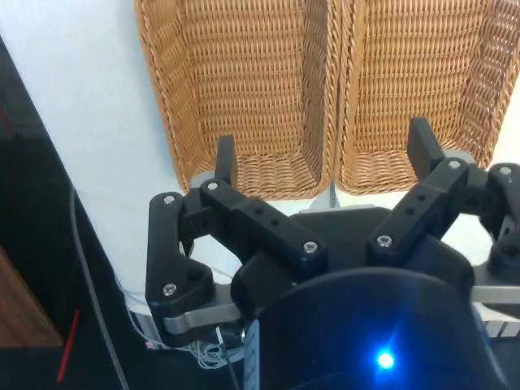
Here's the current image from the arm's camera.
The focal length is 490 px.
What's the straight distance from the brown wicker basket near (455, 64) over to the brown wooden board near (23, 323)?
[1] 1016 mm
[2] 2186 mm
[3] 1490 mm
[1]
